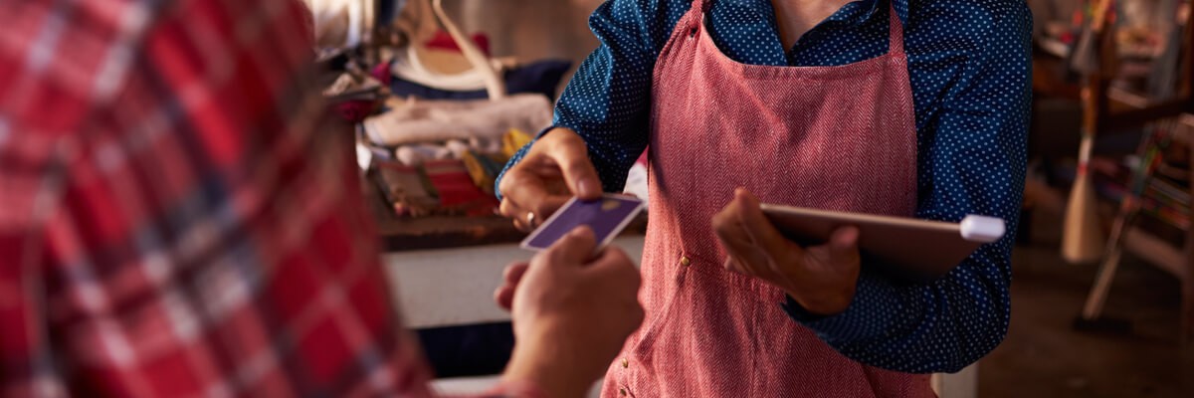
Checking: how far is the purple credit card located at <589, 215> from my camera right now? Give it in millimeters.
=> 1479
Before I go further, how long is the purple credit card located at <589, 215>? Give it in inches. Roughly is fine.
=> 4
